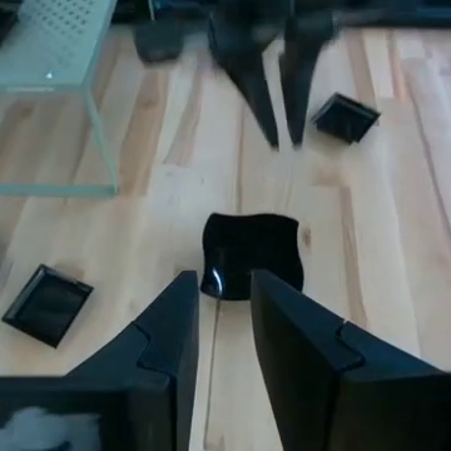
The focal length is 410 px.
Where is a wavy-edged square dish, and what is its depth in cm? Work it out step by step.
Pixel: (253, 256)
Endpoints: (203, 256), (298, 256)
Size in pixels = 298 - 203 = 95 px
Real size ≈ 8.7 cm
Depth = focal length * real size / size in pixels = 410 * 8.7 / 95 = 37.5 cm
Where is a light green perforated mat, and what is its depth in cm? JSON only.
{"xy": [67, 30], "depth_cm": 36.5}
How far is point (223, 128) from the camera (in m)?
0.498
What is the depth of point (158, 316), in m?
0.077
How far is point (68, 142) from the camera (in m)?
0.499
